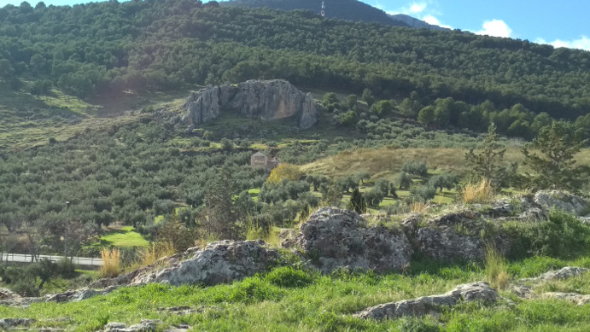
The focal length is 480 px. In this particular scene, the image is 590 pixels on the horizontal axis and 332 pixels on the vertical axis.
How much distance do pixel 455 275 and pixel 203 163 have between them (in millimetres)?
50106

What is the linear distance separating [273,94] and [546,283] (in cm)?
7315

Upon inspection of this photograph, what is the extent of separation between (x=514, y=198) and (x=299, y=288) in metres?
5.49

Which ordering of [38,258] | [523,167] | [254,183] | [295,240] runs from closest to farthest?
[295,240] → [38,258] → [523,167] → [254,183]

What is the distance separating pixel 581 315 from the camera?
578cm

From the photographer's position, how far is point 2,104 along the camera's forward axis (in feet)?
247

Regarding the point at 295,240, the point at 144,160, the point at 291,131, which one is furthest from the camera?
the point at 291,131

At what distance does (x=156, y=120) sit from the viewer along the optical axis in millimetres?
74157

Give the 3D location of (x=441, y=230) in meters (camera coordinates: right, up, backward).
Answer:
(2.57, -1.13, -8.75)

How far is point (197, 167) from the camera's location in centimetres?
5416

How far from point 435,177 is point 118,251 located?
32.4 m

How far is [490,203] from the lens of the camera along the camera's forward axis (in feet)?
32.6

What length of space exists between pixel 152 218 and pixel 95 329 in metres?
30.8

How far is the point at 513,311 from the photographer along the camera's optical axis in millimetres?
5915

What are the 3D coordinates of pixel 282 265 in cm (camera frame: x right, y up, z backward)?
(-22, -166, -808)

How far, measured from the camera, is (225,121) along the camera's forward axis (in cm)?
7540

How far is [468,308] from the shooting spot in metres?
6.07

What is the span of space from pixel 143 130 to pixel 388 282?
67.0 meters

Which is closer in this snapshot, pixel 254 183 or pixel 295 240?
pixel 295 240

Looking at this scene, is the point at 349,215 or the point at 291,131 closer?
the point at 349,215

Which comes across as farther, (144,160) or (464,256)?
(144,160)

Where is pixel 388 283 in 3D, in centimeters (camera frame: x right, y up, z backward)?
(138, -176, -734)

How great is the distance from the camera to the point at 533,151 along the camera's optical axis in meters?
45.3
